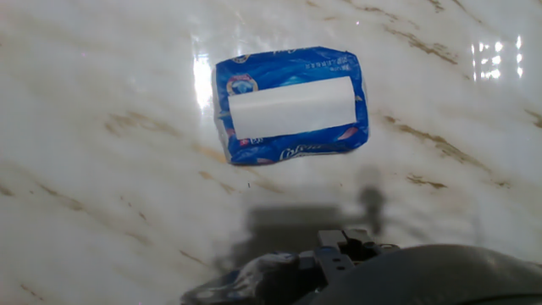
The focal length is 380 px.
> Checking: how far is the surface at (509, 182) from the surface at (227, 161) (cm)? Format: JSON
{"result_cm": 31.3}
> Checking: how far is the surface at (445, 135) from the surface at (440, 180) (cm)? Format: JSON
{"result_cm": 4.9}
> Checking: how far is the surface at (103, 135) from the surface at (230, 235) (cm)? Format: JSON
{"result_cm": 16.5}
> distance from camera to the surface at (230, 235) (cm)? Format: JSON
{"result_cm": 40.4}
